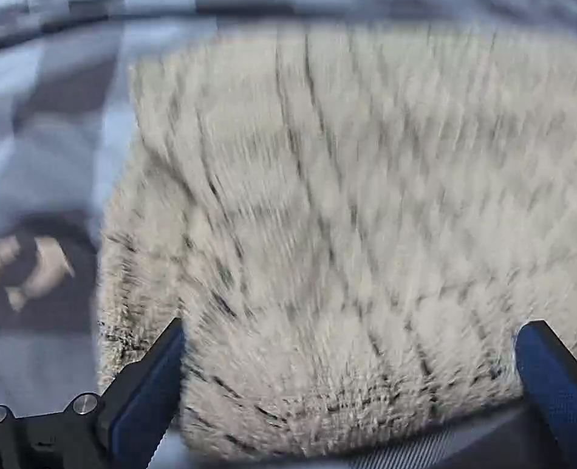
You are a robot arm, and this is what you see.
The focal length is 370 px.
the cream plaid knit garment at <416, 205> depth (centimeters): 12.8
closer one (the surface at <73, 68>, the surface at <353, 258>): surface at <353, 258>
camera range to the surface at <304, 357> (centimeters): 10.3
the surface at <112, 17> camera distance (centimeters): 29.0
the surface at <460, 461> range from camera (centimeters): 10.7
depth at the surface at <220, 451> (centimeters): 9.3
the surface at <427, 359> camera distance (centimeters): 9.9
